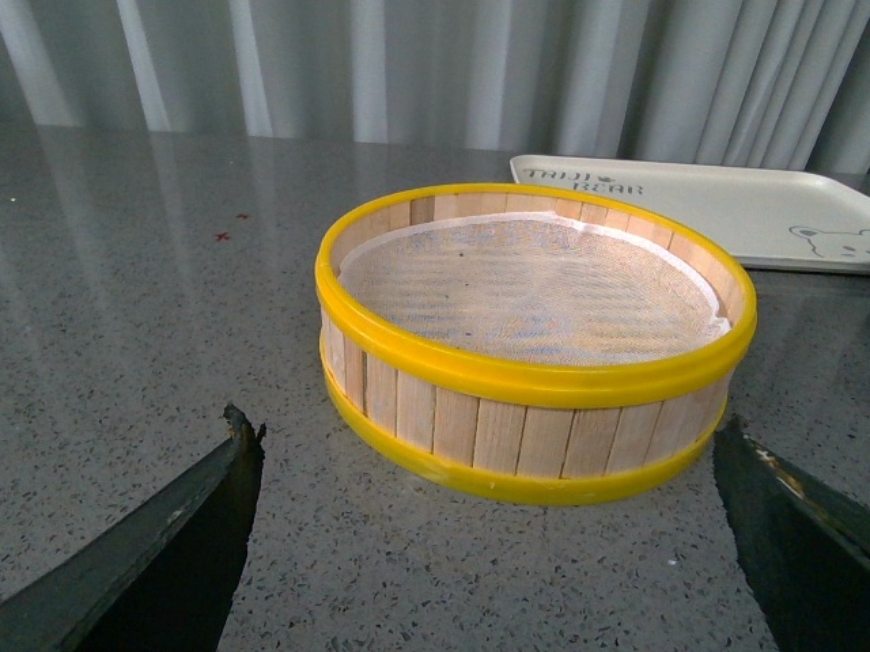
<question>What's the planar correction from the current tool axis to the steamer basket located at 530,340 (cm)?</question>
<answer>Right 4.1cm, down 7.3cm.</answer>
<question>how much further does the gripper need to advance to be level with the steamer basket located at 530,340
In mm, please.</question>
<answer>Around 162mm.</answer>
